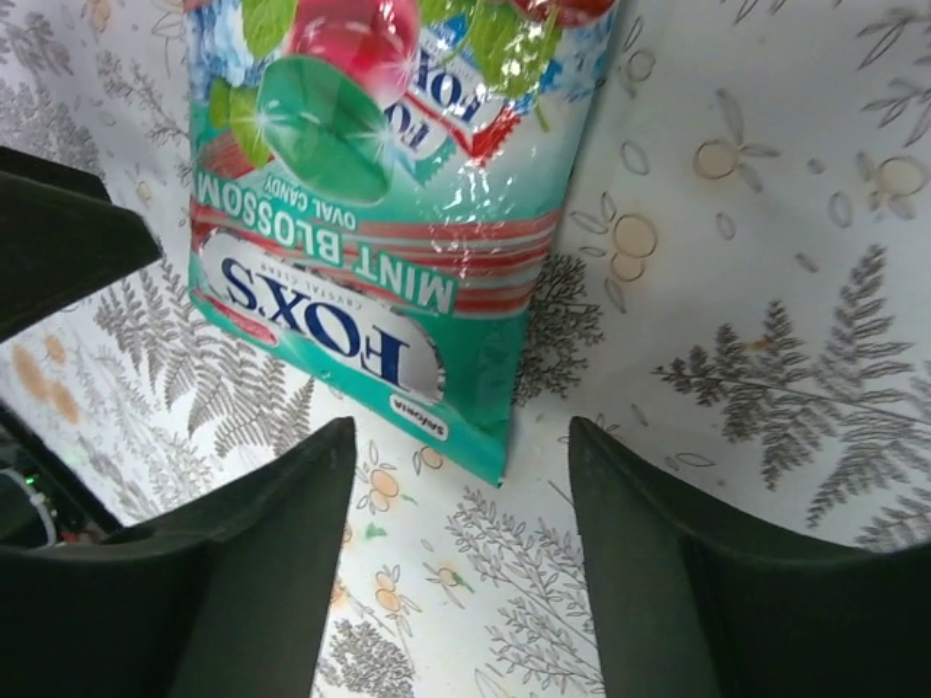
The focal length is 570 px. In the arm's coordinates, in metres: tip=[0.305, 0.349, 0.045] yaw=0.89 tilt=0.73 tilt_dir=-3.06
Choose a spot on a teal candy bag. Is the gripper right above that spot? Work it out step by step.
Teal candy bag: at (383, 144)
Going straight down, the gripper lands at: (495, 402)
Error right in the image ~ -0.022 m
Error up in the image ~ 0.070 m
Image right, in the arm's axes = (cos(yaw), sin(yaw)) = (cos(0.89), sin(0.89)) = (0.629, 0.777)
Image up, in the arm's axes = (-sin(yaw), cos(yaw)) = (-0.777, 0.629)
Move = error right * image right + error up * image up = -0.022 * (0.629, 0.777) + 0.070 * (-0.777, 0.629) = (-0.068, 0.027) m
Target = tip + move = (0.305, 0.349) + (-0.068, 0.027) = (0.237, 0.376) m
Length of the move = sqrt((-0.068)**2 + 0.027**2) = 0.073 m
Lined up (within 0.02 m)? 0.073 >= 0.02, so no
